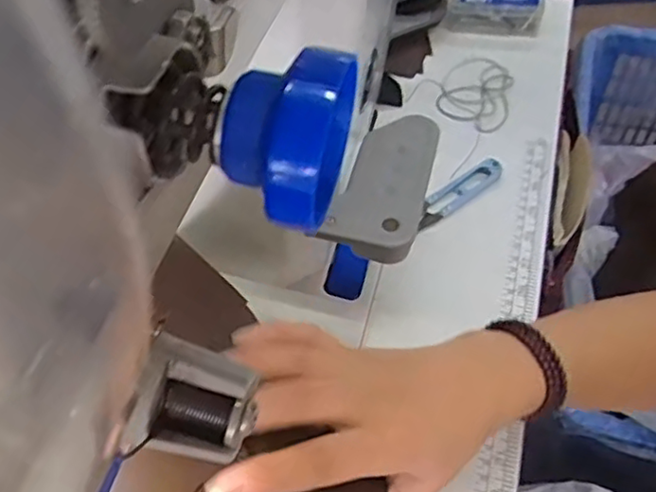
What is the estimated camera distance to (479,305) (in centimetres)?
48.5

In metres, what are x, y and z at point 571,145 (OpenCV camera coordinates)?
(0.238, -0.098, 0.664)

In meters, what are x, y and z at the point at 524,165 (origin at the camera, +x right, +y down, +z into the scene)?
(0.165, -0.068, 0.566)

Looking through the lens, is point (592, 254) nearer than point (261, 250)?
No

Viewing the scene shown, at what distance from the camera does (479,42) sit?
2.192 feet

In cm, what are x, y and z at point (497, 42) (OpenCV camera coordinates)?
(16.7, -20.1, 66.7)

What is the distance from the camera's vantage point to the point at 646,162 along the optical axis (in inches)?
31.16

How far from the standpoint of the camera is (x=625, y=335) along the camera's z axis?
0.37 m

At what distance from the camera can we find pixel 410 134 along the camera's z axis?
0.46 metres

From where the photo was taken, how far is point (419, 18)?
2.180 ft

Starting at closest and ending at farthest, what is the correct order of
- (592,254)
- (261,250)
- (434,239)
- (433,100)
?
(261,250) → (434,239) → (433,100) → (592,254)

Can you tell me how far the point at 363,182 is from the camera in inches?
17.05

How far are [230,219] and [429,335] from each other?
0.17 meters

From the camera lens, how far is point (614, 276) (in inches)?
27.06

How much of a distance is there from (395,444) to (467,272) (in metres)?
0.25

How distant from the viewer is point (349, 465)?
25.6 centimetres

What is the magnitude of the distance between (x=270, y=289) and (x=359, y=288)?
67 mm

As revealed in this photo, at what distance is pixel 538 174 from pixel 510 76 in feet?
0.40

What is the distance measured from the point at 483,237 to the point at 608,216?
327 mm

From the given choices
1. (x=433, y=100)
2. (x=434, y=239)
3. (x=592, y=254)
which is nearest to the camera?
(x=434, y=239)

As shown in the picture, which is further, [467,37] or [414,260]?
[467,37]

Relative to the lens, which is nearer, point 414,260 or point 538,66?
point 414,260

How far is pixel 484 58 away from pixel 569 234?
0.19 metres
